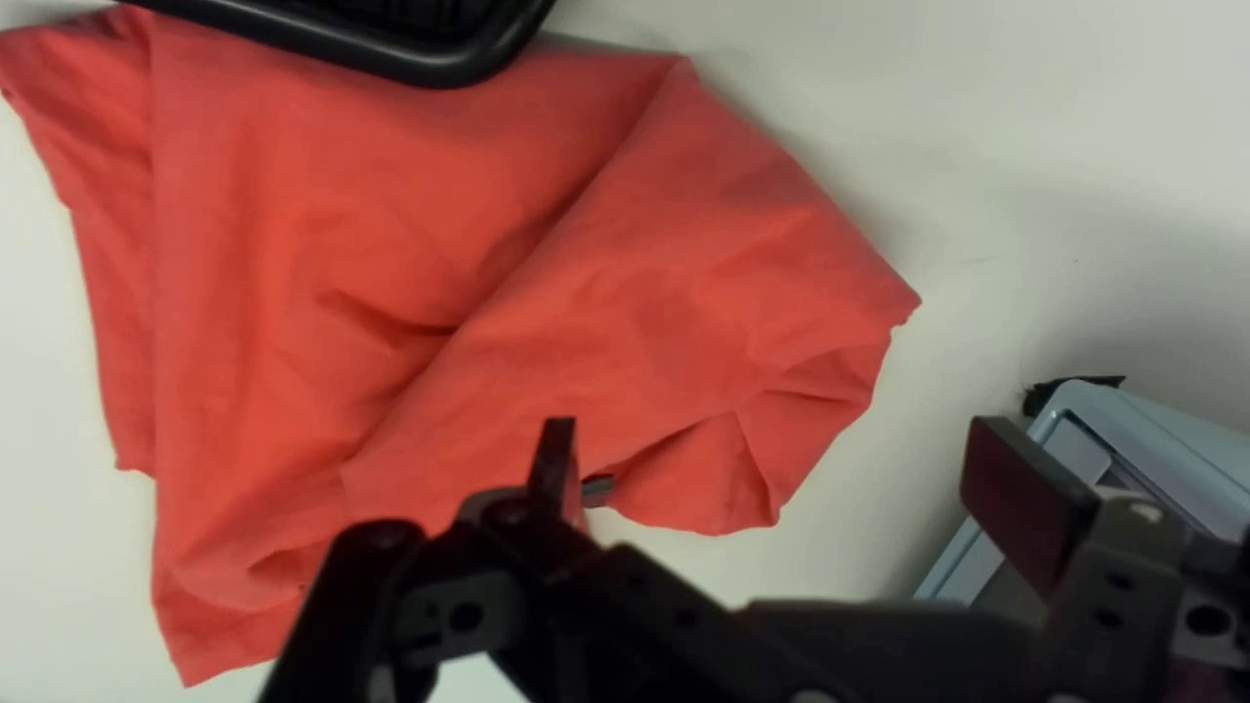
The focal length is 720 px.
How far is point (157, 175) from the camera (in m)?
0.244
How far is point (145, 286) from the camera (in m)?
0.272
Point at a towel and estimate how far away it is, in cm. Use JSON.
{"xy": [405, 269], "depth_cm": 26.5}
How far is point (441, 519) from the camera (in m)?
0.257
